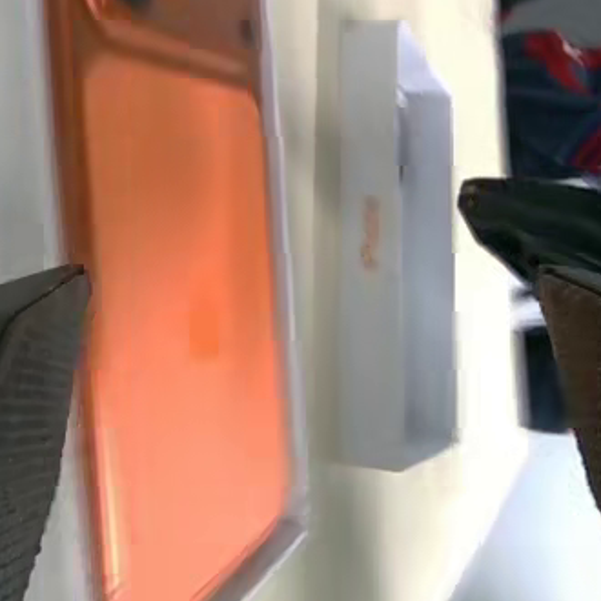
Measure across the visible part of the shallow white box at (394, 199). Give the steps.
True size ≈ 18.6 cm
Endpoints: (392, 22), (399, 468)
Apparent size = sqrt((399 - 392)^2 + (468 - 22)^2) = 446 px
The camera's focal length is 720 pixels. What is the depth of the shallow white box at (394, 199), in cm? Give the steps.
Distance = focal length * true size / apparent size = 720 * 18.6 / 446 = 30.0 cm
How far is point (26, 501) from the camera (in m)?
0.07
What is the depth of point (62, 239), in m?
0.13
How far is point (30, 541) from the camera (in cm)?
7.6
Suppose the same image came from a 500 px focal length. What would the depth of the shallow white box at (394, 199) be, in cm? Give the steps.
Distance = focal length * true size / apparent size = 500 * 18.6 / 446 = 20.9 cm
